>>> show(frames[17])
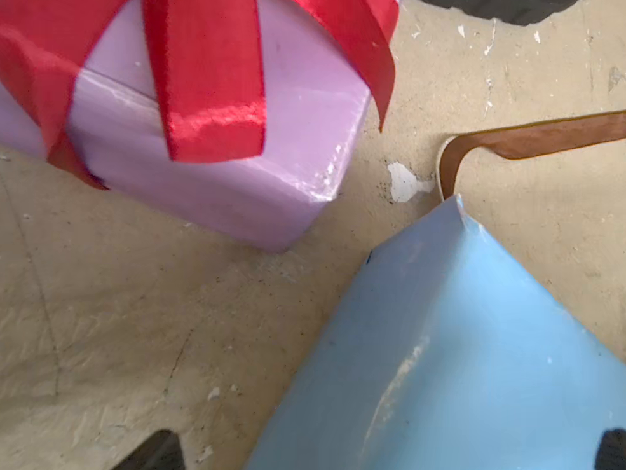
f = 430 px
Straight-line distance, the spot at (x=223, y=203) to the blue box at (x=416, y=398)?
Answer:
84 mm
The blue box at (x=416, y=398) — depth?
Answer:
121 mm
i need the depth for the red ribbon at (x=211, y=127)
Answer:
99 mm
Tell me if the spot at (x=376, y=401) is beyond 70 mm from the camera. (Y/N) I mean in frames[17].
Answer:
Y
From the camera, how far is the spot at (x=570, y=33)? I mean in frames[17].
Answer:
293 mm
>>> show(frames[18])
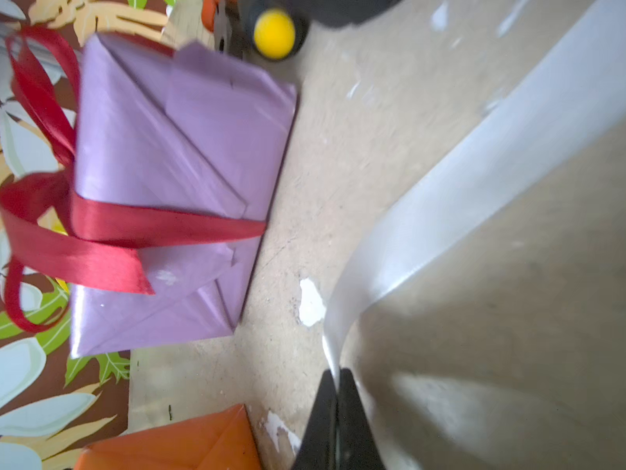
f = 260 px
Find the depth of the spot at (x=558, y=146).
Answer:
57 mm
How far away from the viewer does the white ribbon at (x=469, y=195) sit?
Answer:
71 mm
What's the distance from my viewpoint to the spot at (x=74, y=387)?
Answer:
546 mm
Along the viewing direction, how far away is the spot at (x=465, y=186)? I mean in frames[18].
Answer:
72 mm
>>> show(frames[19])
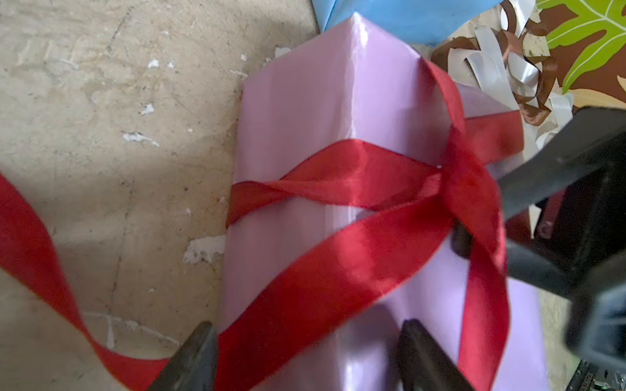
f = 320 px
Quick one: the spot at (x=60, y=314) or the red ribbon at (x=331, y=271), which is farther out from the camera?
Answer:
the spot at (x=60, y=314)
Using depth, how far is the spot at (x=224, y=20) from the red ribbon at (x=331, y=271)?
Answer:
135 mm
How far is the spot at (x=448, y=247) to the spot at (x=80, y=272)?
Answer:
128 mm
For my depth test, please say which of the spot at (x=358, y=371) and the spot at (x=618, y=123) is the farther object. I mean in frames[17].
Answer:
the spot at (x=618, y=123)
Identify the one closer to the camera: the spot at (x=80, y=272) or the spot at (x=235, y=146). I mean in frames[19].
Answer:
the spot at (x=80, y=272)
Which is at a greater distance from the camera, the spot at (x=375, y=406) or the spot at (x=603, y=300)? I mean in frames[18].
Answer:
the spot at (x=375, y=406)
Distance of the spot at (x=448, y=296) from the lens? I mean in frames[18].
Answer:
76 mm
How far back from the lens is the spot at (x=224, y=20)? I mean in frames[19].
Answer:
160 mm
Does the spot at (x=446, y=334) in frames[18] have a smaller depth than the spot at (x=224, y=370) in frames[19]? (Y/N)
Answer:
Y
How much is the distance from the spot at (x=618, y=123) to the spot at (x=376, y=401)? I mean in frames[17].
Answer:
306 mm
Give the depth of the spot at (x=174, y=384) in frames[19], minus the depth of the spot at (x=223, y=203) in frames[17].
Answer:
-74 mm
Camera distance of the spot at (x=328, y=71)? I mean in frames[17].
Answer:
128 mm
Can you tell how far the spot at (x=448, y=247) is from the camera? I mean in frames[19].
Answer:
115 mm
